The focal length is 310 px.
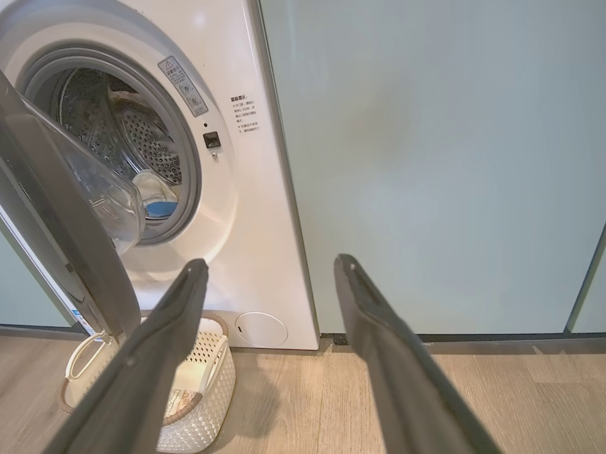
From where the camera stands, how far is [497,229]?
1.461 ft

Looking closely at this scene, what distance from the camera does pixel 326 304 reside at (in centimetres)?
55.4

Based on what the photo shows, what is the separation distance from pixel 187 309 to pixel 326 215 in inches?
15.19

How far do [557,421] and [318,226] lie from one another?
1.600 feet

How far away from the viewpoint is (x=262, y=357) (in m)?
0.658

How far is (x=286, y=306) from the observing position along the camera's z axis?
569mm

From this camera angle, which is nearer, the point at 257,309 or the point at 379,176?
the point at 379,176

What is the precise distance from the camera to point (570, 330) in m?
0.534

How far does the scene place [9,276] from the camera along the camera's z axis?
63.9cm

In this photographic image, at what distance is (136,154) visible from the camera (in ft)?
2.493

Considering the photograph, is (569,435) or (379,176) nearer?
(379,176)

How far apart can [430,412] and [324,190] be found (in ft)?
1.270

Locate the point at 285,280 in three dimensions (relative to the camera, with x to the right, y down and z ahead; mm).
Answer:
(-31, 94, 534)

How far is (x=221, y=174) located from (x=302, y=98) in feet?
0.544

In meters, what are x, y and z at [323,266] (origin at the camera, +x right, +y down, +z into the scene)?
(0.032, 0.065, 0.507)

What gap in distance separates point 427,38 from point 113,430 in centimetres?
40.1

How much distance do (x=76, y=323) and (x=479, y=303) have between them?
2.980ft

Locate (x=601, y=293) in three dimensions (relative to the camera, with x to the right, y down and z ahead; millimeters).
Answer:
(452, 101, 488)

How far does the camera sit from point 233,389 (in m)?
0.584

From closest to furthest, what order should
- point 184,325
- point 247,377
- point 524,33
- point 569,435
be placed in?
1. point 184,325
2. point 524,33
3. point 569,435
4. point 247,377

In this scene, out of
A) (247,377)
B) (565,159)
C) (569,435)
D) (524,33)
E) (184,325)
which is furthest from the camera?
(247,377)

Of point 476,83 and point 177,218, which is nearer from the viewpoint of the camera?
point 476,83

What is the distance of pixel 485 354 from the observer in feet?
2.012
